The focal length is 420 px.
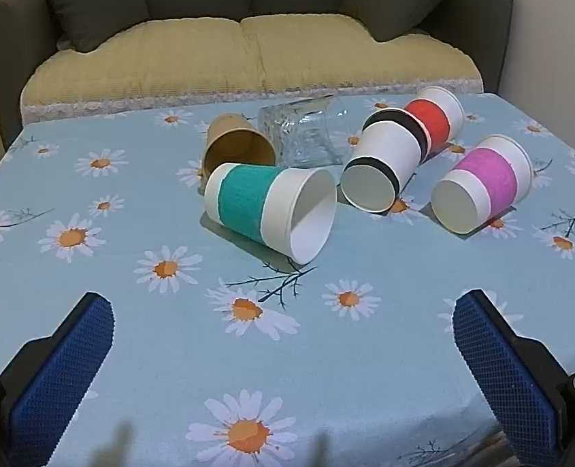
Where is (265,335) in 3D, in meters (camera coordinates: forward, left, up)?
(0.279, 0.015, -0.070)

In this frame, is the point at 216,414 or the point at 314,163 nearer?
the point at 216,414

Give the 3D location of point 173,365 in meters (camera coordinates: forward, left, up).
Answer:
(0.256, 0.073, -0.087)

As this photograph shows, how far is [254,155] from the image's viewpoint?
39.8 centimetres

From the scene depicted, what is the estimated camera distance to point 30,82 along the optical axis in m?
0.779

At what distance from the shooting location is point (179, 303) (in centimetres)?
29.7

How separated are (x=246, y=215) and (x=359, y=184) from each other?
11.6 centimetres

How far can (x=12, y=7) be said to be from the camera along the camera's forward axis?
2.226 feet

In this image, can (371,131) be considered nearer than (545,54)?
Yes

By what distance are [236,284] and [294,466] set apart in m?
0.146

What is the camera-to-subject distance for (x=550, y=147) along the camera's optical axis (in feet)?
1.676

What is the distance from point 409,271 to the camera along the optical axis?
1.078 feet

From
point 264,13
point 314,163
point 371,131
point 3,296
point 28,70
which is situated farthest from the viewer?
point 264,13

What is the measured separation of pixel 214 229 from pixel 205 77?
60.1 cm

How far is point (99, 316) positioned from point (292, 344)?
0.187 m

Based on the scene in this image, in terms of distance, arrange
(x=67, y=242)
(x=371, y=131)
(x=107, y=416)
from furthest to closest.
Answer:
(x=371, y=131) → (x=67, y=242) → (x=107, y=416)

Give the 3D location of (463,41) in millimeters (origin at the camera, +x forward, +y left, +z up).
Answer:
(984, -482, 508)

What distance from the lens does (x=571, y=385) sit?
69mm

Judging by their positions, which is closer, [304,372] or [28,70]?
[304,372]

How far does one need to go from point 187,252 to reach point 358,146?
18.4cm

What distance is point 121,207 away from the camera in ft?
1.265

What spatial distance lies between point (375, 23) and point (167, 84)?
584 millimetres

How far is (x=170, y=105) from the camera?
0.855 m
